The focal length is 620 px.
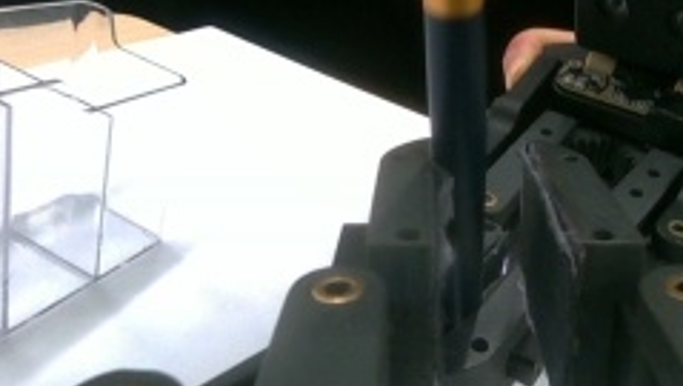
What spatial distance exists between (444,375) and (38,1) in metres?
1.409

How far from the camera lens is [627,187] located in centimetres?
13.9

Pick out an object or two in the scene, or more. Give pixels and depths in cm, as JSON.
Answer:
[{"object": "dark handle", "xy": [461, 198], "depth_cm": 8.9}]

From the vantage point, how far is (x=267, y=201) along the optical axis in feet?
1.194

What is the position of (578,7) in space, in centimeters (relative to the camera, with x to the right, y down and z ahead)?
(6.1, -4.8, 15.2)

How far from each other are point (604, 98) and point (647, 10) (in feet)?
0.083

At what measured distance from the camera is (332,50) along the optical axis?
3.482ft

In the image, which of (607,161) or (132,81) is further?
(132,81)

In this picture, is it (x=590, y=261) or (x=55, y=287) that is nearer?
(x=590, y=261)

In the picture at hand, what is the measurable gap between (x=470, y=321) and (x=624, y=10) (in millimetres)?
89

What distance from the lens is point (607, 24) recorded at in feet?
0.493

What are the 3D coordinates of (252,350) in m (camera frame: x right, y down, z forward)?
(-0.035, 0.065, 0.268)

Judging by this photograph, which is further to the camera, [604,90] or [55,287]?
[55,287]

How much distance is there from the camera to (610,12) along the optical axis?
147 mm

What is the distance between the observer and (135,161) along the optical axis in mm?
264

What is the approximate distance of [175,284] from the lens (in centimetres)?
29.1

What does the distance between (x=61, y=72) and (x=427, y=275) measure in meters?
0.250

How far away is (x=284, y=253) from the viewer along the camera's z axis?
0.326 meters
